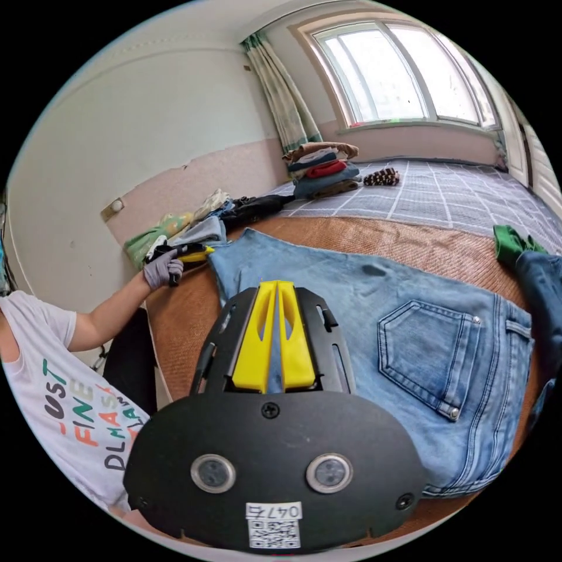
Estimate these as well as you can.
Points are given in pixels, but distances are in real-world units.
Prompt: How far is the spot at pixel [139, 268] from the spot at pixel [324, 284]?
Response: About 167.1 cm.

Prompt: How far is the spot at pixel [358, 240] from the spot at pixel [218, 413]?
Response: About 64.3 cm.

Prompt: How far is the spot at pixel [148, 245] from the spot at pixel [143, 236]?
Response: About 25.1 cm.

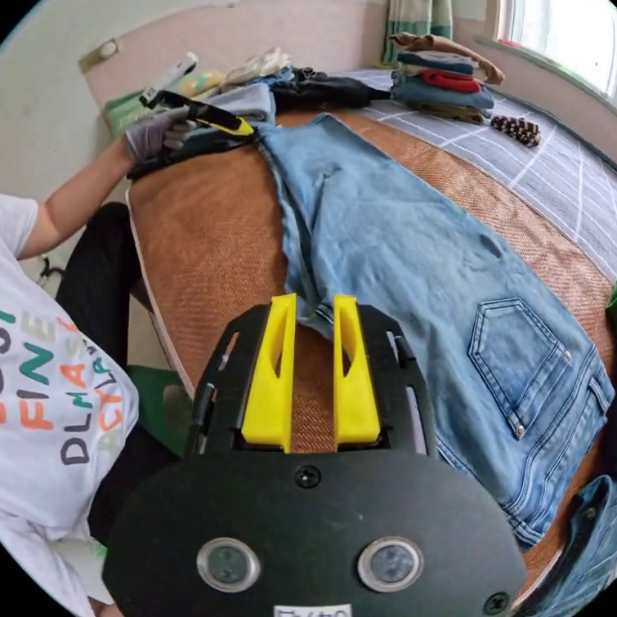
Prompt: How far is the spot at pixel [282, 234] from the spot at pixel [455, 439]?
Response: About 48.7 cm.

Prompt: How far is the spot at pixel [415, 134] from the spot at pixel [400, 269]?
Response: About 71.7 cm.

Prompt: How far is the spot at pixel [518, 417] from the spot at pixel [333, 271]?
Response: About 39.7 cm.

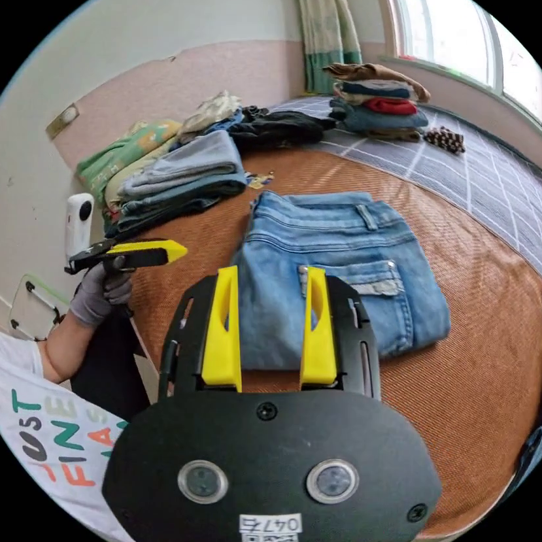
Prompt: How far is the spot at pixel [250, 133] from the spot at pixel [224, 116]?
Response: About 18.4 cm.

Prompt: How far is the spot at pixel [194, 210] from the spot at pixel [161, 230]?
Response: About 14.8 cm.

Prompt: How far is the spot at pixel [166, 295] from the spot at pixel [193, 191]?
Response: About 37.4 cm.

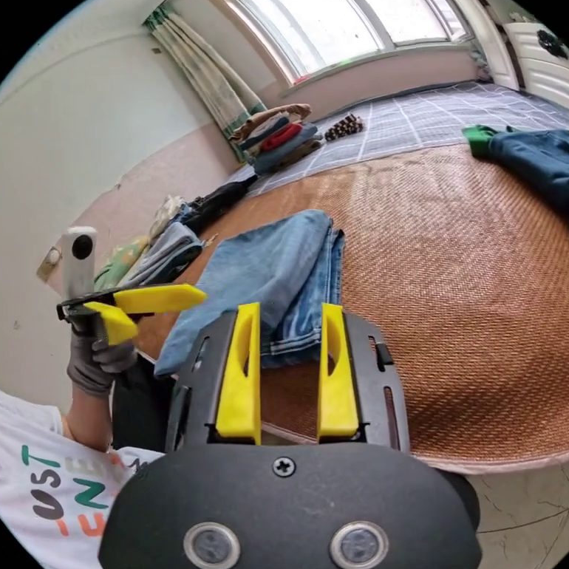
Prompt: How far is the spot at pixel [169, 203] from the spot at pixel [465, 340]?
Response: About 175.9 cm.

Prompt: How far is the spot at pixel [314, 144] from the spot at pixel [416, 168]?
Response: About 94.2 cm.

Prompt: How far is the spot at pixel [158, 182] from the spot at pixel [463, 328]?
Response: About 274.4 cm.

